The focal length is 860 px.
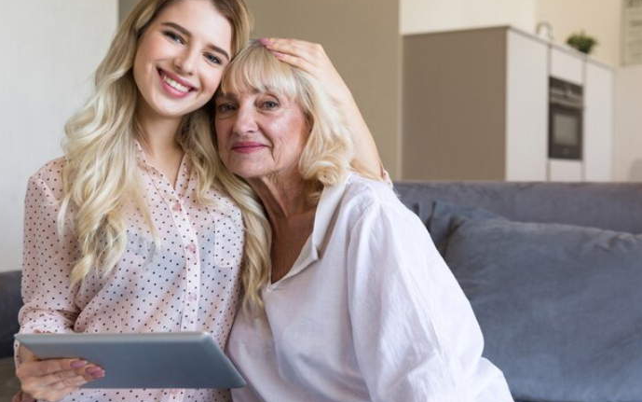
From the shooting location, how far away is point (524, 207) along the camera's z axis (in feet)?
7.99

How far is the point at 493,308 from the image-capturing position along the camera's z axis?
2.05 m

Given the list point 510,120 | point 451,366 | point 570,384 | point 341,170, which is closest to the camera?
point 451,366

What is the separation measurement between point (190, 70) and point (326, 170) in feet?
1.11

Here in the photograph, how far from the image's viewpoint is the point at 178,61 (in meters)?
1.69

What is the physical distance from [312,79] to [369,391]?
0.61 m

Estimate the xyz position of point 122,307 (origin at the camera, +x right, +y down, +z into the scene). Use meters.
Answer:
(-0.37, 0.20, 1.61)

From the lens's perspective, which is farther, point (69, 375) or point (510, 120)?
point (510, 120)

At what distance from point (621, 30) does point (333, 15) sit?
4.01 metres

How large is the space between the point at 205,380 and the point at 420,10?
502 cm

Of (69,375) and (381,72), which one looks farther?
(381,72)

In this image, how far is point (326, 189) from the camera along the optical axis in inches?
60.5

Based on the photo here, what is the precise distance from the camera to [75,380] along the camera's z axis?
4.51 ft

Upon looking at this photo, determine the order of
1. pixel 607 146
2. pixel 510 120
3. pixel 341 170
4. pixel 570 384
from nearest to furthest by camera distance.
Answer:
pixel 341 170, pixel 570 384, pixel 510 120, pixel 607 146

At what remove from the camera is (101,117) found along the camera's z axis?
173cm

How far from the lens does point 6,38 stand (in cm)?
415

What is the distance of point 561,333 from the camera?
1982 millimetres

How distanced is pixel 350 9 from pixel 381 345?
190 inches

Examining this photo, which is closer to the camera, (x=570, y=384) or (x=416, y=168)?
(x=570, y=384)

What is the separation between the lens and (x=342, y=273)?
1.49 metres

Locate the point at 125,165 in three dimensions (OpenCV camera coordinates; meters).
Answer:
(-0.38, -0.07, 1.70)

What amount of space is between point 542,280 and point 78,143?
1112 millimetres

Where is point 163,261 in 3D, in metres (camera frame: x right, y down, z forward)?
(-0.30, 0.11, 1.62)
